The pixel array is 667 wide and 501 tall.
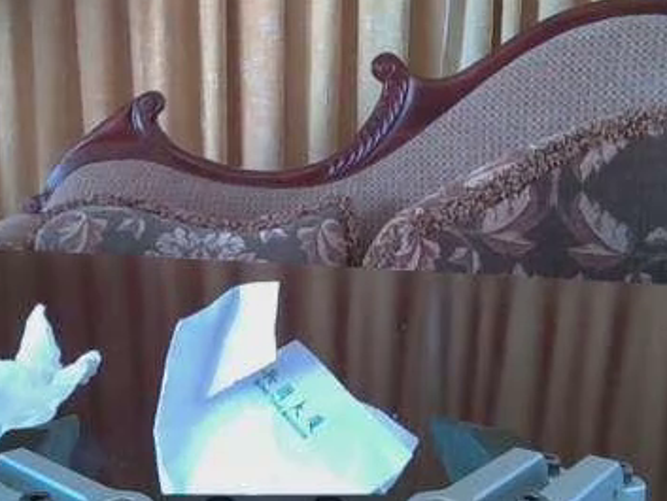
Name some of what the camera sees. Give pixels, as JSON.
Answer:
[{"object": "larger paper wad", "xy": [267, 418]}]

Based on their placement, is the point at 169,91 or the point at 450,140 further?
the point at 169,91

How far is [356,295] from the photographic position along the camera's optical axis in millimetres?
464

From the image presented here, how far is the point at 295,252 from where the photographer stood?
148.5 cm

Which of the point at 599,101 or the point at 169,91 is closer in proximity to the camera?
the point at 599,101

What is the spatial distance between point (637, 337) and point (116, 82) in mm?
2121

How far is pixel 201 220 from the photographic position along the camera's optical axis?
156.9cm

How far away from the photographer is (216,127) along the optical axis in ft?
7.349

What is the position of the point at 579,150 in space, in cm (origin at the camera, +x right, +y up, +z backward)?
(43.0, 17.8, -139.7)

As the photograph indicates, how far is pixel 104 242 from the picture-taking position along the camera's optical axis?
1489 millimetres

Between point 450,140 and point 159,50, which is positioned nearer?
point 450,140

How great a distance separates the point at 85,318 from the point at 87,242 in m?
1.125

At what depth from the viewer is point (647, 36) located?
1.557 meters

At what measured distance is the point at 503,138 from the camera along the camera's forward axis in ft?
5.192

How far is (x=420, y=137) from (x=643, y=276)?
0.544 m

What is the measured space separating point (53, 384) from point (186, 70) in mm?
2065

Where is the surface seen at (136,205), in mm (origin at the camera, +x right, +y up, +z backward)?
(-426, 99, -1567)

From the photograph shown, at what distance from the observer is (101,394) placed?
0.322m
